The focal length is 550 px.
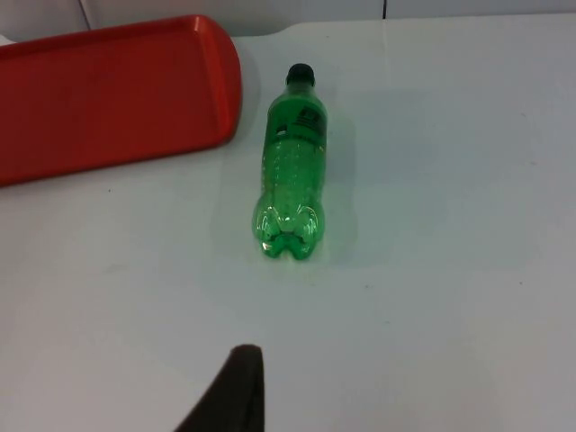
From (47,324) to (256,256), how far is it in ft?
0.599

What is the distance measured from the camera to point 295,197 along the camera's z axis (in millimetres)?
463

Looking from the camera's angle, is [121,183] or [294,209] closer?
[294,209]

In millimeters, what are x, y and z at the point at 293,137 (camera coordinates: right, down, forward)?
(6, -86, 499)

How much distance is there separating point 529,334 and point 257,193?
0.270 m

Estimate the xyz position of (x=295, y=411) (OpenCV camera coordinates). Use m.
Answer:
(0.006, 0.130, 0.398)

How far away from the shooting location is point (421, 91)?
63.0cm

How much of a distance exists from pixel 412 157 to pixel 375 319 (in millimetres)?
196

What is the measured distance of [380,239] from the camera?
49.5 centimetres

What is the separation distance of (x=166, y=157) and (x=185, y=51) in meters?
0.193

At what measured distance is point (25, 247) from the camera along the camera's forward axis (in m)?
0.511

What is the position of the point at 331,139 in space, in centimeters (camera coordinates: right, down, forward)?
(4.8, -9.9, 58.6)

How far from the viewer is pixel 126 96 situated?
25.48 inches

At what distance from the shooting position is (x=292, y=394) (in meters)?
0.406

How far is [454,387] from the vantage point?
40.4 centimetres

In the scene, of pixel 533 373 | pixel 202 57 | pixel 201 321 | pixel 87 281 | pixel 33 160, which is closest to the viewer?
pixel 533 373

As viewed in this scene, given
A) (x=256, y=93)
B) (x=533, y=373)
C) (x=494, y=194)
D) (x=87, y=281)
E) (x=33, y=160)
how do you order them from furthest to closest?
(x=256, y=93)
(x=33, y=160)
(x=494, y=194)
(x=87, y=281)
(x=533, y=373)

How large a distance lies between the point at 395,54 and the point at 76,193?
16.09 inches

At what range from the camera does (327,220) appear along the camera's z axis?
1.681 feet

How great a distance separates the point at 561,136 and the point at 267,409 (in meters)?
0.409

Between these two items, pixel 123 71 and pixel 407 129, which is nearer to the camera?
pixel 407 129

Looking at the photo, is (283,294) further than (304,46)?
No

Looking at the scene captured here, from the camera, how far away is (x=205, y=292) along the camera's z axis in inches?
18.41
